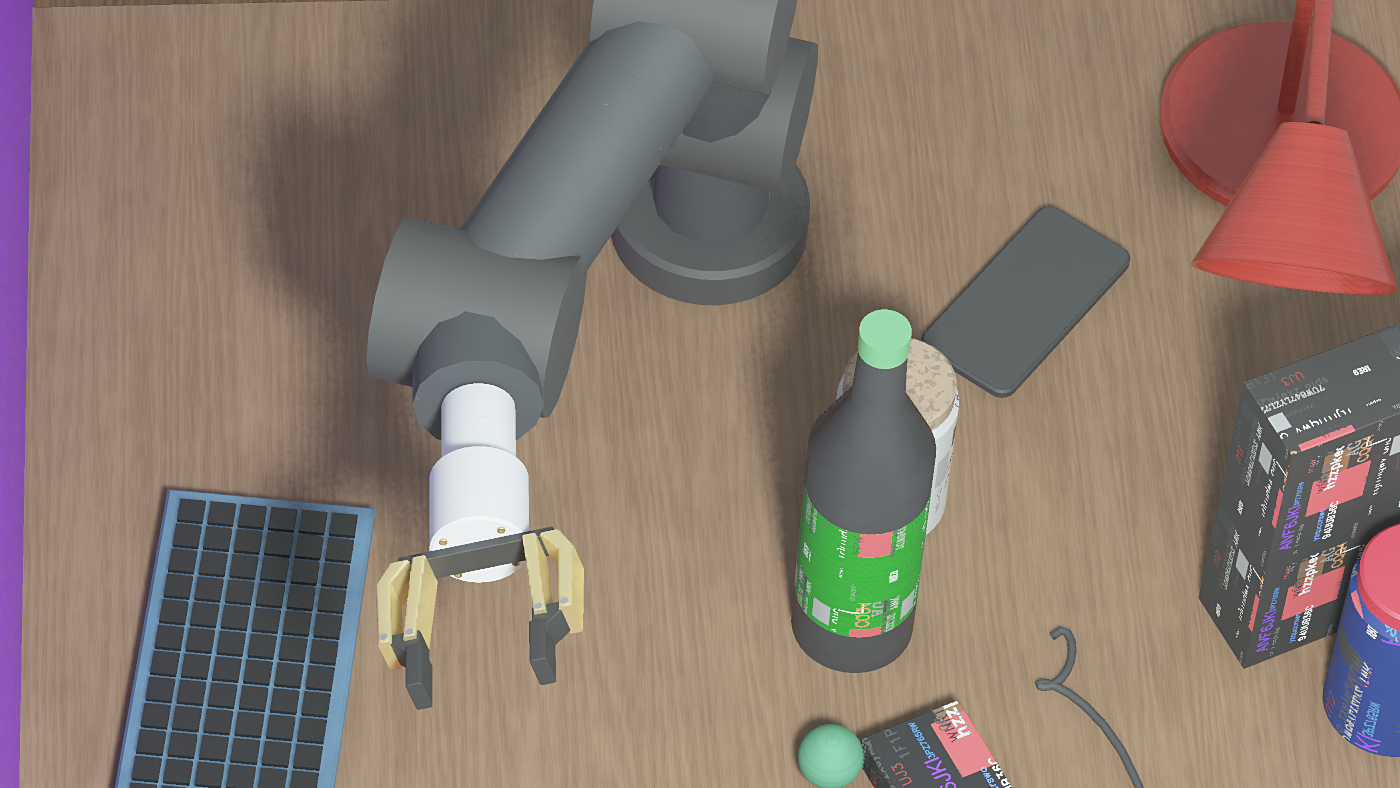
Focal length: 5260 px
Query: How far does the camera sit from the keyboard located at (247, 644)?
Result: 322 centimetres.
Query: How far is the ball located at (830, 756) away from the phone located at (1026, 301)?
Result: 39 centimetres.
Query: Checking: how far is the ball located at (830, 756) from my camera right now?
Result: 316 centimetres.
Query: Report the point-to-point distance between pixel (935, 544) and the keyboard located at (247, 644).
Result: 44 centimetres.
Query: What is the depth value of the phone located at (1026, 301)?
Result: 340 centimetres.
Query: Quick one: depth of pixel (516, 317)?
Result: 305 centimetres.
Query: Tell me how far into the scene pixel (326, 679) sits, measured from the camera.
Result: 320 centimetres.
